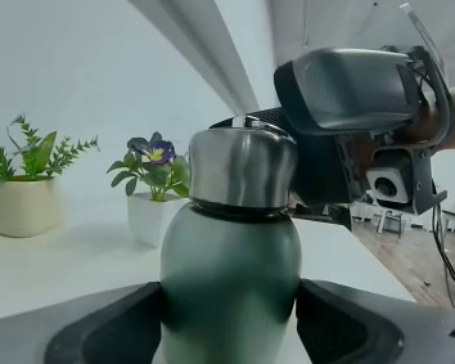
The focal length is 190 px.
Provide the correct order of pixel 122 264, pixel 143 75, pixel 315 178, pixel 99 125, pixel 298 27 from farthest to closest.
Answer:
pixel 298 27 > pixel 143 75 > pixel 99 125 > pixel 122 264 > pixel 315 178

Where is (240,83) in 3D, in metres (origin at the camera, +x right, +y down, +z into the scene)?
(0.093, -0.686, 1.260)

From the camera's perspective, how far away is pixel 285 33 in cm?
251.7

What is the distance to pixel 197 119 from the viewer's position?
3.071 feet

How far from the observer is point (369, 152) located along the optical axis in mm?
136

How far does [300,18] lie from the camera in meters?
2.158

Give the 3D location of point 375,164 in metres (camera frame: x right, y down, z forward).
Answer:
(0.111, -0.014, 0.126)

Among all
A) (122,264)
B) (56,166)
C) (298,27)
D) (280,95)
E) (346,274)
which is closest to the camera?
(280,95)

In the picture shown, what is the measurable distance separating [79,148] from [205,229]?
0.366 meters

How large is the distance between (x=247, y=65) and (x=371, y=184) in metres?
1.229

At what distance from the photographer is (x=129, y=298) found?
0.206 ft

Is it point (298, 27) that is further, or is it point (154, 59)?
point (298, 27)

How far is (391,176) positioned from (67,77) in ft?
1.763

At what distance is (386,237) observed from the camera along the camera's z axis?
274.5cm

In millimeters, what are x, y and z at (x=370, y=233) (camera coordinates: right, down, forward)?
(2558, 903, 2934)

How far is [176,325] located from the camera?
7.2cm

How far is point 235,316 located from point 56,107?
1.546ft

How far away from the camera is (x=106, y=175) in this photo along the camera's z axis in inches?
18.32

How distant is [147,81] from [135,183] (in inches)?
19.02

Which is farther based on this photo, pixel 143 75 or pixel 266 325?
pixel 143 75

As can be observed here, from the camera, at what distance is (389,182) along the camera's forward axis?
113 mm

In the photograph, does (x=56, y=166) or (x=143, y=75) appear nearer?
(x=56, y=166)

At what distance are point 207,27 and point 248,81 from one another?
56.4cm
